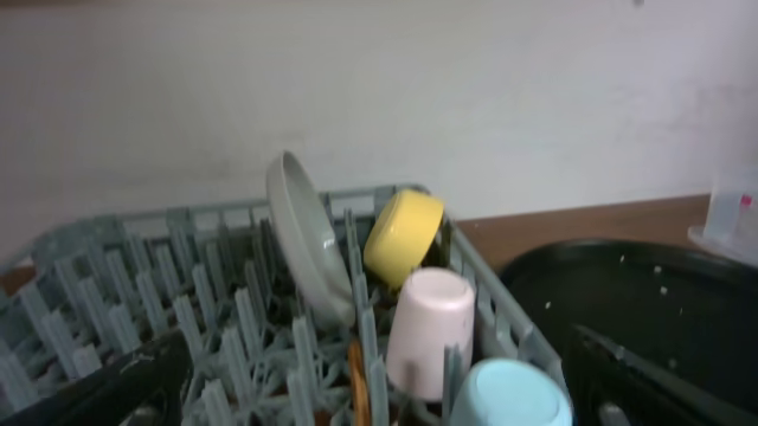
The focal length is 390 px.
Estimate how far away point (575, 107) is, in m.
0.618
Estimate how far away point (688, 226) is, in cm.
59.7
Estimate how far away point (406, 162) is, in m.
0.619
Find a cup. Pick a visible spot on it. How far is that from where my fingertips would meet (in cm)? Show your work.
Where the fingertips would meet: at (376, 349), depth ≈ 9.5 cm
Cup: at (432, 323), depth ≈ 28.8 cm
Ahead = object depth − fingertip depth = 28.8 − 9.5 = 19.3 cm
Right of the fingertips ≈ 4.1 cm
Down from the fingertips ≈ 4.9 cm
Straight-line distance = √(ahead² + right² + down²) = √(19.3² + 4.1² + 4.9²) = 20.3 cm
